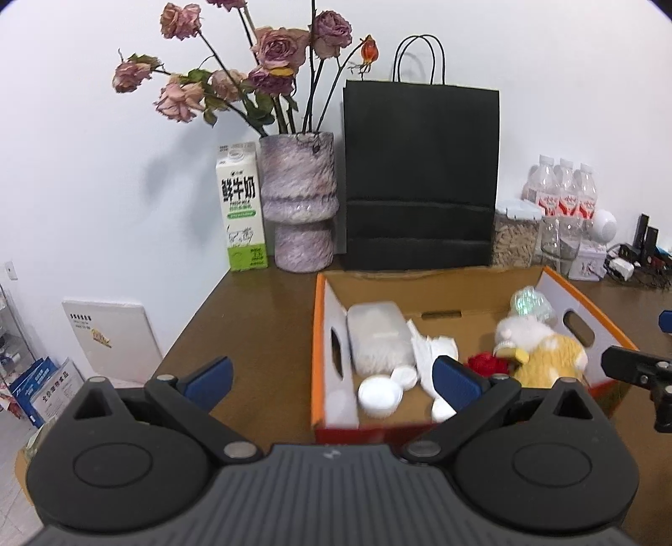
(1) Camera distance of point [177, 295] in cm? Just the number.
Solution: 74.8
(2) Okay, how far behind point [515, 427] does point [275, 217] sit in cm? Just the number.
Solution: 44.8
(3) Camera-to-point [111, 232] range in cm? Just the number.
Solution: 68.2
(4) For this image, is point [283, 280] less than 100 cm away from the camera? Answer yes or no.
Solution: yes
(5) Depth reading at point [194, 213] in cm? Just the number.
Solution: 64.6
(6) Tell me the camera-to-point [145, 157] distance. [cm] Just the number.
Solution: 59.0
